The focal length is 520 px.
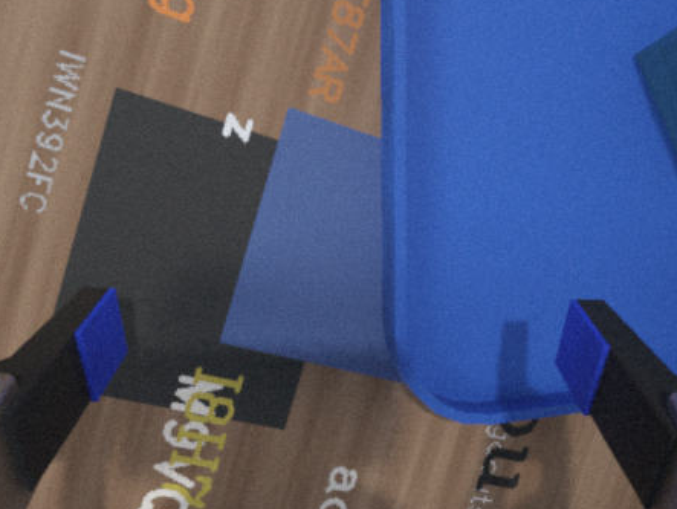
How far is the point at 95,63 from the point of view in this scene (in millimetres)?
121

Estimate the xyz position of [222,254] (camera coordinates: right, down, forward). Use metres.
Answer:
(-0.030, 0.000, 0.134)

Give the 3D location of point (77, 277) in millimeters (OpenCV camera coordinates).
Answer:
(-64, 6, 127)

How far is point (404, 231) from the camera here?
13.3cm

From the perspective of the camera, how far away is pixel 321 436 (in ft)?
0.486

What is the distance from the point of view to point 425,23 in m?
0.133

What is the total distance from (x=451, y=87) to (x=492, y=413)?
0.296 feet

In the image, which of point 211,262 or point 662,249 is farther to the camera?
point 662,249

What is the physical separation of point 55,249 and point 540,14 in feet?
0.460

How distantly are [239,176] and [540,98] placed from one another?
0.086 metres

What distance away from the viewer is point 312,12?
0.130 meters

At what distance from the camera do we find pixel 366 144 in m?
0.138

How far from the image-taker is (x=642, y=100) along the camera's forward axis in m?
0.151

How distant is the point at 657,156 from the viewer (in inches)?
6.10

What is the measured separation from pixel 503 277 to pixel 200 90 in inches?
3.81

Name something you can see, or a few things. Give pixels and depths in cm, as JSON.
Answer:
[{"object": "tray", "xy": [576, 132], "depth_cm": 14.8}]

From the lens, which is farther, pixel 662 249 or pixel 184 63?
pixel 662 249
